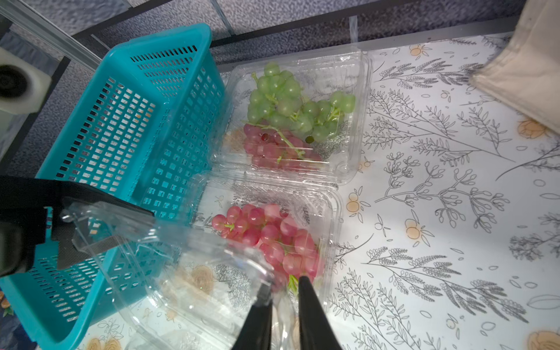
fingertips to the lid at [294, 110]: right: 1.2 centimetres, up: 5.1 centimetres, forward: 17.1 centimetres
